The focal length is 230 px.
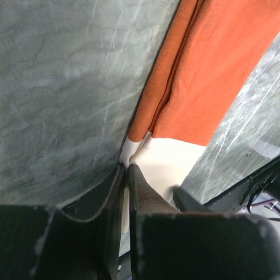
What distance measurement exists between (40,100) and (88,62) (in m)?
0.025

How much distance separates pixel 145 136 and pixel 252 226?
10.8 centimetres

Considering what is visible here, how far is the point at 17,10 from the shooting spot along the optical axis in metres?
0.071

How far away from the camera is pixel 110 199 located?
0.301 ft

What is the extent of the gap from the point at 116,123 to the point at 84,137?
0.77 inches

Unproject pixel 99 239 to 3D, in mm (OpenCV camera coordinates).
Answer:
(-13, 32, 73)

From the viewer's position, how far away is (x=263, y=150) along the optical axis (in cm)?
36.2

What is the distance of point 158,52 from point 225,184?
270 millimetres

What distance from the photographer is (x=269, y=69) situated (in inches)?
8.15

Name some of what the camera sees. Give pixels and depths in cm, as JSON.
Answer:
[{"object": "narrow rust-orange strip", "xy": [218, 70], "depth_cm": 13.7}]

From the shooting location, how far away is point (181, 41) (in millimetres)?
112

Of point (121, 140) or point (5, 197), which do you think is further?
point (121, 140)

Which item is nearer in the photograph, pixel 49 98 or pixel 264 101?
pixel 49 98

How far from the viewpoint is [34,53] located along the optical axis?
81 mm

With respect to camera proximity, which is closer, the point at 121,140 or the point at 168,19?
the point at 168,19

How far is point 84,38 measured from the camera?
0.291 ft

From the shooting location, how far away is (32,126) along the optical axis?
0.096m

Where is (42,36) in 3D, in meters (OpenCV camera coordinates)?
(-0.034, -0.036, 0.079)
